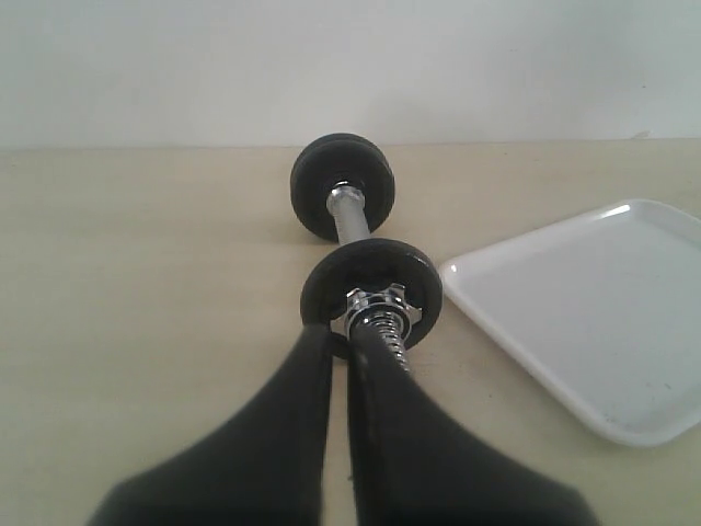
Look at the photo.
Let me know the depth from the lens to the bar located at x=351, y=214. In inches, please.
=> Maybe 17.1 inches.
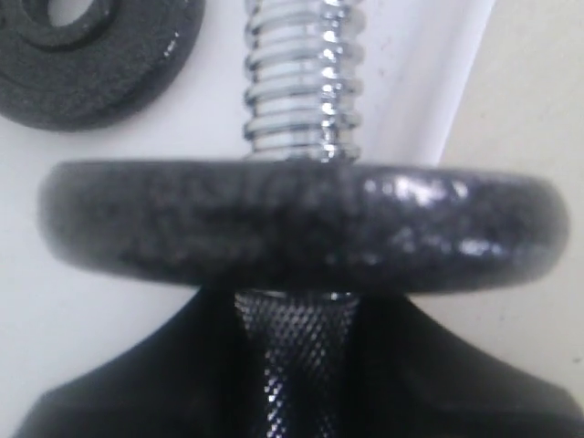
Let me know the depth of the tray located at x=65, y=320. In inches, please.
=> Maybe 6.5 inches.
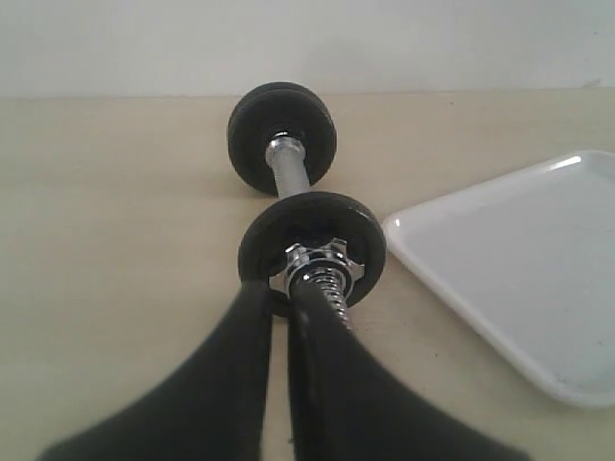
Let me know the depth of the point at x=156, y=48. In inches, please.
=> Maybe 24.8 inches.
